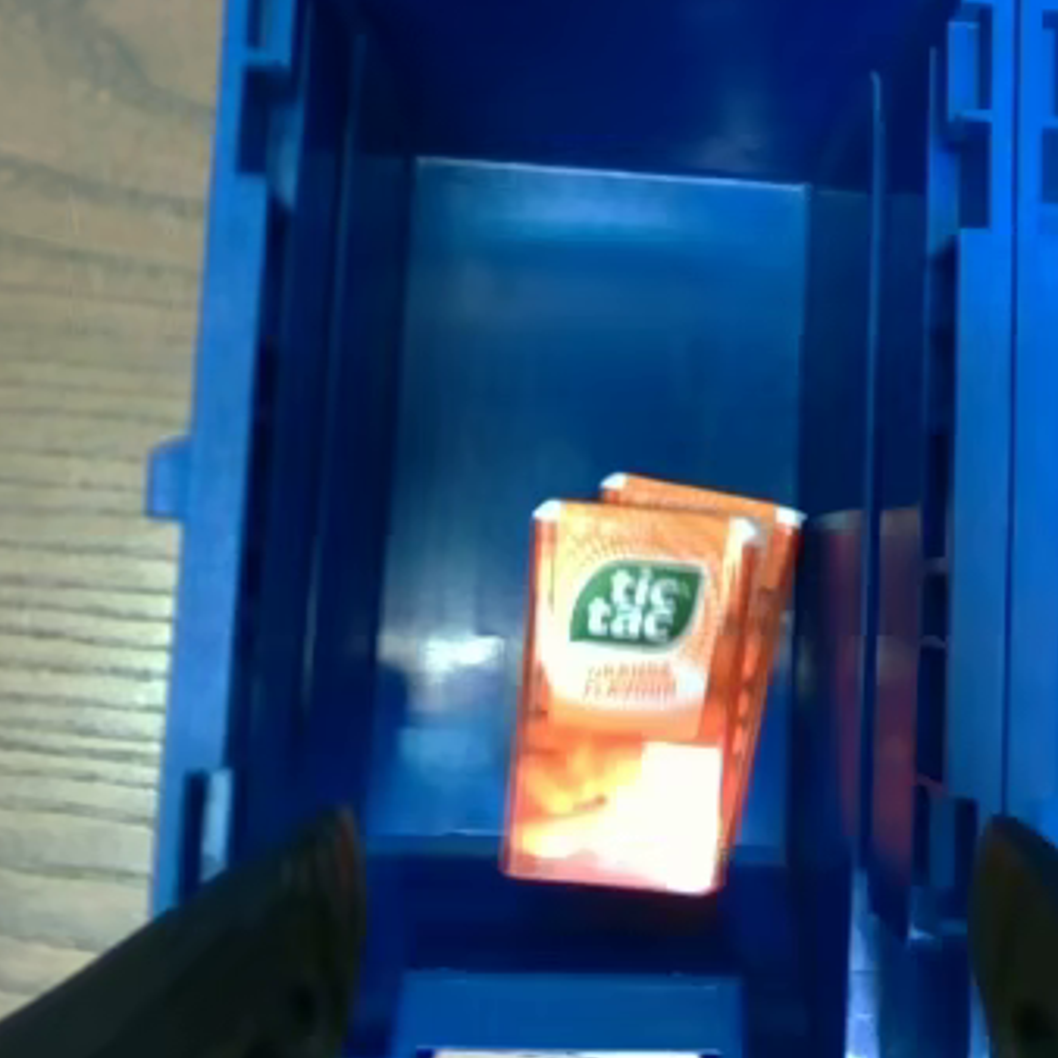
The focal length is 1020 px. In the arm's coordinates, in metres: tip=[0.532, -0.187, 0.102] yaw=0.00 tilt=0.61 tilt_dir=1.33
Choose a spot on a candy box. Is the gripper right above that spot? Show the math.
Candy box: pixel (643, 687)
Where the gripper would land: (609, 783)
Gap right in the image ≈ 0.005 m
Gap up in the image ≈ 0.014 m
Image right, in the arm's axes = (cos(yaw), sin(yaw)) = (cos(0.00), sin(0.00)) = (1.000, 0.000)
Image up, in the arm's axes = (-sin(yaw), cos(yaw)) = (0.000, 1.000)
Move = gap right × image right + gap up × image up = 0.005 × (1.000, 0.000) + 0.014 × (0.000, 1.000) = (0.005, 0.014) m
Goal = tip + move = (0.532, -0.187) + (0.005, 0.014) = (0.537, -0.173) m
Distance to move = √(0.005² + 0.014²) = 0.015 m
Lined up (within 0.02 m)? 0.015 < 0.02, so yes
